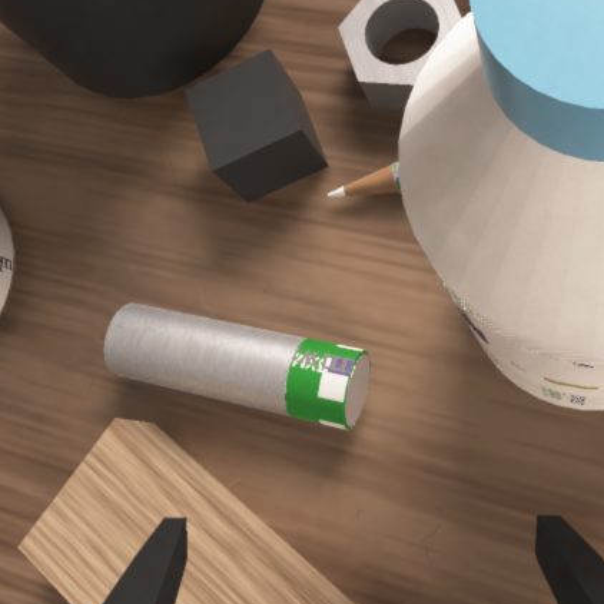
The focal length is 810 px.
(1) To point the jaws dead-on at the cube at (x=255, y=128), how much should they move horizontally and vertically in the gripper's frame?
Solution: 0.026 m to the left and 0.083 m up.
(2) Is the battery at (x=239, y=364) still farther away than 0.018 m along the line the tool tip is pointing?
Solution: Yep
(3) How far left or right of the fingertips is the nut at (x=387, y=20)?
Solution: Just about 0.011 m to the right.
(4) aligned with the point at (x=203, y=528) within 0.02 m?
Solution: Nope
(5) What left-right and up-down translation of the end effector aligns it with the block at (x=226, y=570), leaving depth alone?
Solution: Needs 0.032 m to the left and 0.021 m down to point at the block at (x=226, y=570).
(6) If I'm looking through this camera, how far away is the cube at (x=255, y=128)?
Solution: It's about 0.216 m away.
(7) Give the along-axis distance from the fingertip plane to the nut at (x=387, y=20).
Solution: Estimated 0.088 m.
